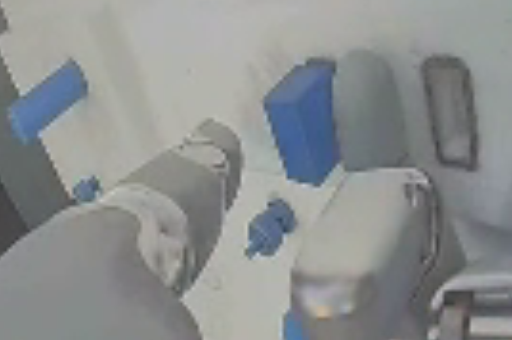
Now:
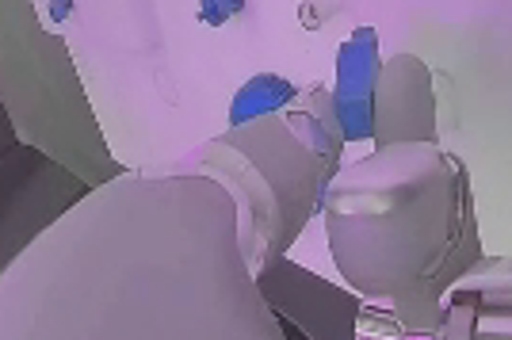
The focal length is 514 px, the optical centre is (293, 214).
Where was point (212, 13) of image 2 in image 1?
[261, 246]
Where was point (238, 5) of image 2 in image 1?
[294, 236]
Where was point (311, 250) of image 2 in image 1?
out of view
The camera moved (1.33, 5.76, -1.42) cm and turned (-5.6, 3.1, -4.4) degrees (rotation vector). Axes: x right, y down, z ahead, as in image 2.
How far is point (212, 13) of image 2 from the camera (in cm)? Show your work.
In image 1: (261, 246)
Lens distortion: too large to triangulate
Depth by eye ≈ 20.3 cm
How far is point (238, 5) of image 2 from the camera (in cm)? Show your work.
In image 1: (294, 236)
Lens distortion: too large to triangulate
Depth by eye ≈ 20.9 cm
